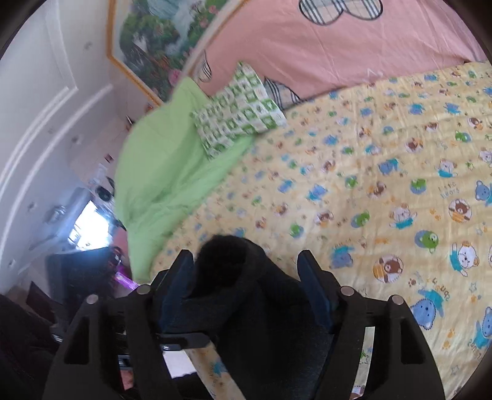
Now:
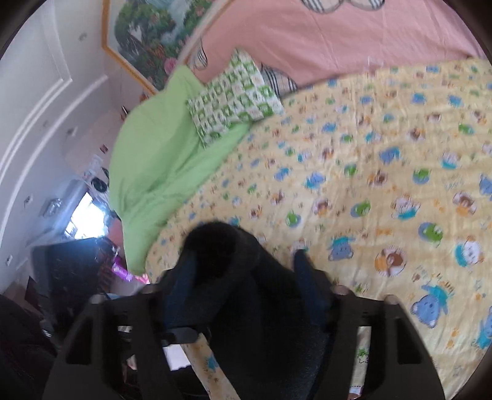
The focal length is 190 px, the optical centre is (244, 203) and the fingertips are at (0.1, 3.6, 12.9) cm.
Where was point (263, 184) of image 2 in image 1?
[267, 196]
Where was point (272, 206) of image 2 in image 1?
[276, 217]
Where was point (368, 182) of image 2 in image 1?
[368, 193]
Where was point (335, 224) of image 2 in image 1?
[336, 234]
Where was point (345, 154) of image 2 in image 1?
[346, 166]
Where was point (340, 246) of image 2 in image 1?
[341, 255]
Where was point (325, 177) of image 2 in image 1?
[326, 189]
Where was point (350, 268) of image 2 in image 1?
[349, 275]
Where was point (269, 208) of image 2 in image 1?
[273, 220]
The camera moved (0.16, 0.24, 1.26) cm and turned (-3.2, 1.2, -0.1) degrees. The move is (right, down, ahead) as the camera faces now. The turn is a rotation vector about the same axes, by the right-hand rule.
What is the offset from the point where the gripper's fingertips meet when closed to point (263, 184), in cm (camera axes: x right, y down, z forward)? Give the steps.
Same point in image 1: (267, 196)
Lens distortion: small
With the camera's turn undone = (267, 196) rotated by (3.2, -1.2, 0.1) degrees = (263, 185)
Shift in y = 185 − 184 = 1 px, too small to triangulate
Estimated depth ≈ 38.2 cm
Right of the camera = (x − centre x) × depth ÷ focal length = (263 − 244) × 38.2 ÷ 190 = 3.8 cm
Down from the camera = (y − centre y) × depth ÷ focal length = (184 − 203) × 38.2 ÷ 190 = -3.8 cm
Offset = (right, down, depth) − fingertips = (3.8, -3.8, 38.2) − (0.1, 3.6, 12.9) = (3.7, -7.4, 25.3) cm
Is that point where the fingertips would close? no
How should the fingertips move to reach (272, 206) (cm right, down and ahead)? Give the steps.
Same point in image 1: (276, 217)
Lens distortion: small
With the camera's turn undone = (276, 217) rotated by (3.2, -1.2, 0.1) degrees = (272, 206)
Shift in x = 272 − 272 = 0 px, too small to triangulate
Estimated depth ≈ 32.4 cm
Right of the camera ≈ 4.9 cm
Down from the camera ≈ 0.6 cm
Offset = (right, down, depth) − fingertips = (4.9, 0.6, 32.4) − (0.1, 3.6, 12.9) = (4.8, -3.0, 19.5) cm
Is that point where the fingertips would close? no
